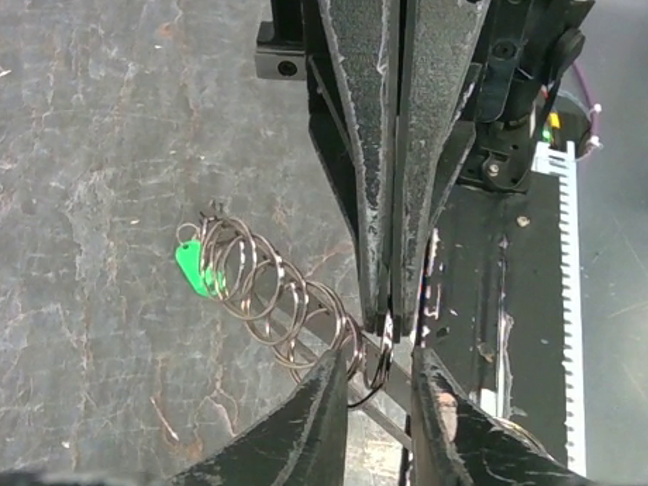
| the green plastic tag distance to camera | 450 mm. |
